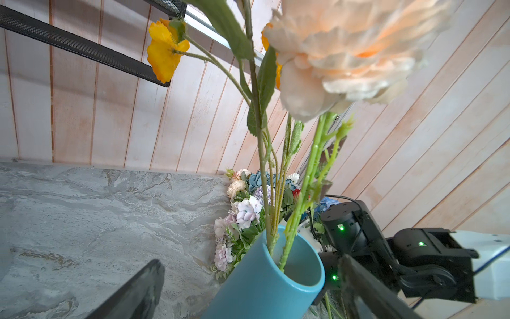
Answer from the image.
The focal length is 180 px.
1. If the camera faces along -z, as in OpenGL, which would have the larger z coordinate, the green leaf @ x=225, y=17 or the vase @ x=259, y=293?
The green leaf
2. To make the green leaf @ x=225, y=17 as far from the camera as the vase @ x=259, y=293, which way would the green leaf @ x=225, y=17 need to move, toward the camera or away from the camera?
Away from the camera
